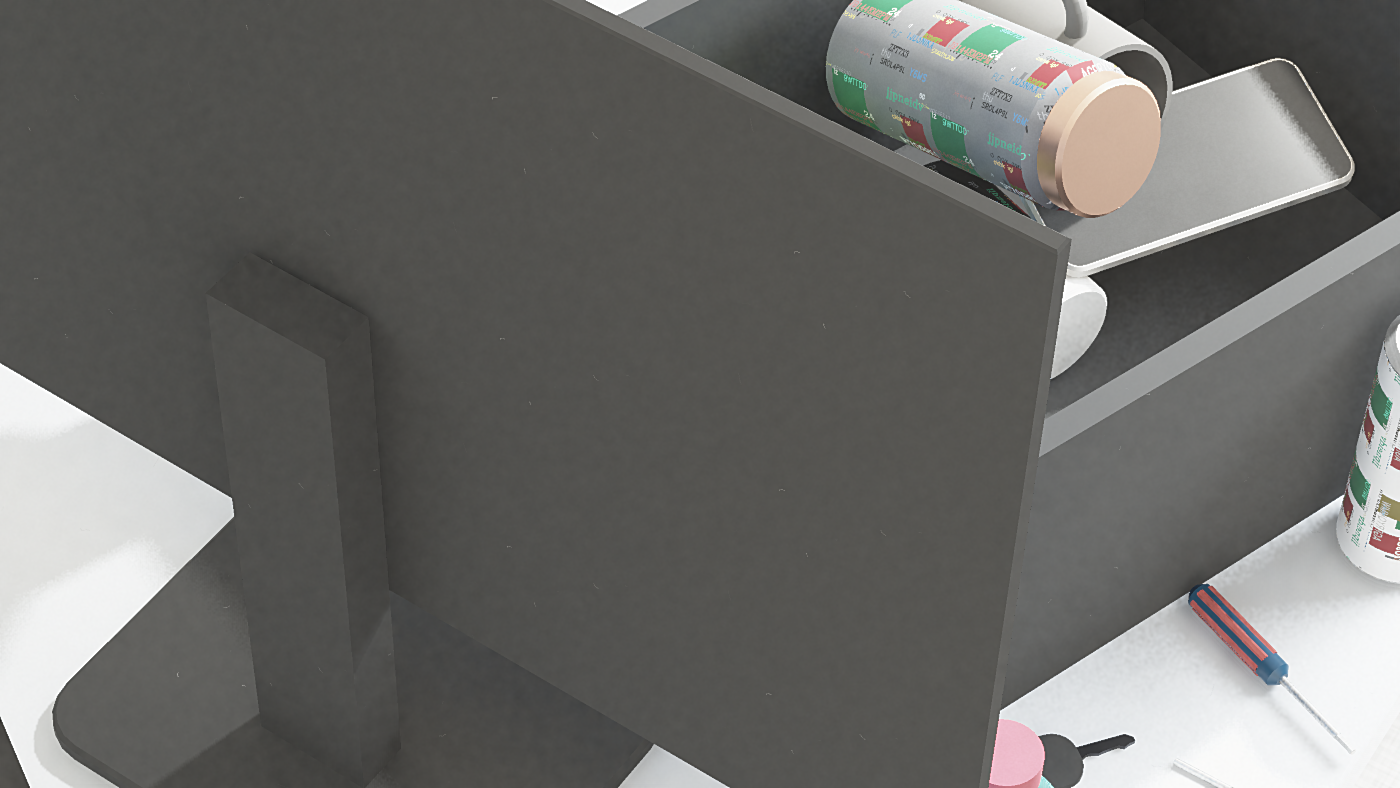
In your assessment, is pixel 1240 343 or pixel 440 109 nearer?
pixel 440 109

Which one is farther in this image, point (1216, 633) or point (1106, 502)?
point (1216, 633)

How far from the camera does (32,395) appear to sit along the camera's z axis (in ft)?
5.176

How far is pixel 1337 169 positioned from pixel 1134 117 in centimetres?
17.4

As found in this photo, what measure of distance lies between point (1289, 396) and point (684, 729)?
32.4cm

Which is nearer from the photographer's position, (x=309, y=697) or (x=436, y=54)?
(x=436, y=54)

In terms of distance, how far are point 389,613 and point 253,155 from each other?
0.764ft

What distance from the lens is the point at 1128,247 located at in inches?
61.32

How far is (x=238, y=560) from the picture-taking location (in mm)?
1505

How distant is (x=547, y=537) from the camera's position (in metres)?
1.266

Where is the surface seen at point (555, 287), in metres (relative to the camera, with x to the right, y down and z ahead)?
(-0.049, -0.036, 1.158)

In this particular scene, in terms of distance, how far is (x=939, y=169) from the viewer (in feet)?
5.231

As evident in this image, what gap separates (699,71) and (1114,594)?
0.499m

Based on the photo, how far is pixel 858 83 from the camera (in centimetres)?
151.8

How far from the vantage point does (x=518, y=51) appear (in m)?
1.086

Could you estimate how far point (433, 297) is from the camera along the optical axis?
1.207 metres

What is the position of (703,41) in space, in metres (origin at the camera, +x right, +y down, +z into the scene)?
(0.002, -0.157, 1.533)
